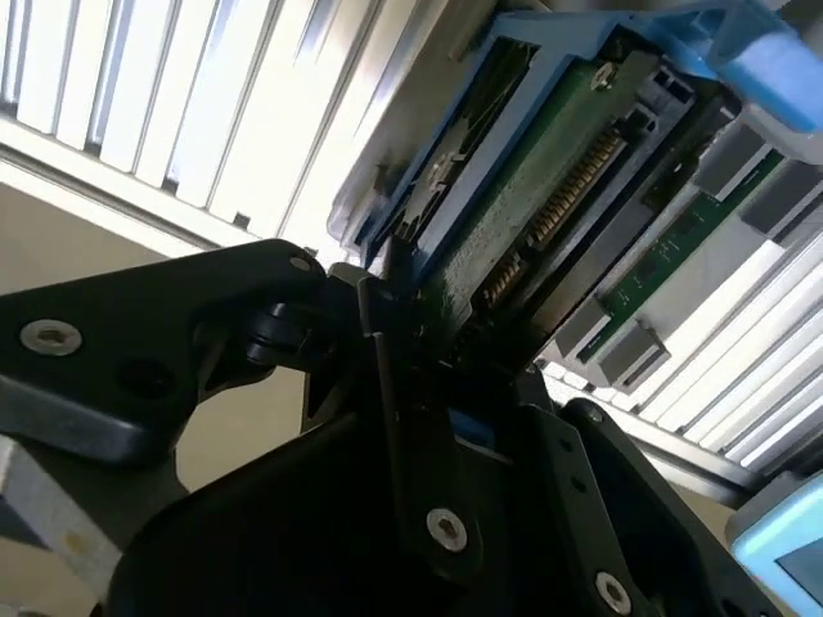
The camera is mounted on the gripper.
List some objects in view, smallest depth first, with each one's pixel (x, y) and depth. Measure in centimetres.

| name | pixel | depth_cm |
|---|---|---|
| green circuit board | [575, 115] | 10.3 |
| green circuit board | [701, 217] | 24.9 |
| light blue plastic device | [777, 536] | 33.6 |

